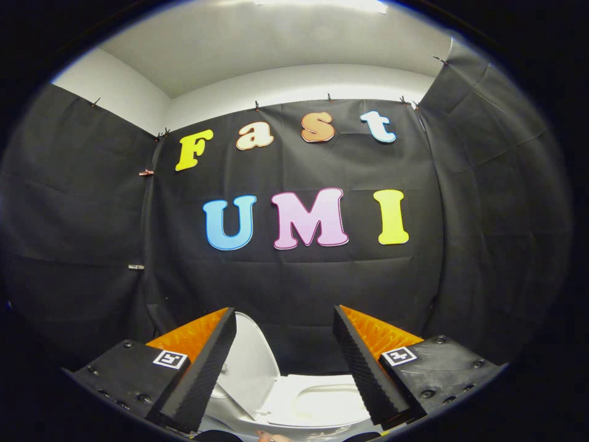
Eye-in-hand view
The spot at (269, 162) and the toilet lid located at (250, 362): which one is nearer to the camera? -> That would be the toilet lid located at (250, 362).
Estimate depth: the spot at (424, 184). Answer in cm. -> About 100 cm from the camera.
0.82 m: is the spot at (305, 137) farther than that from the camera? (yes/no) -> Yes.
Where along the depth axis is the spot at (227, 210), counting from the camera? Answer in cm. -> 107 cm or so.
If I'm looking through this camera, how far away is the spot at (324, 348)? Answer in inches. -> That's 33 in.
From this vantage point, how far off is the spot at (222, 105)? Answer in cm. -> 145 cm from the camera.
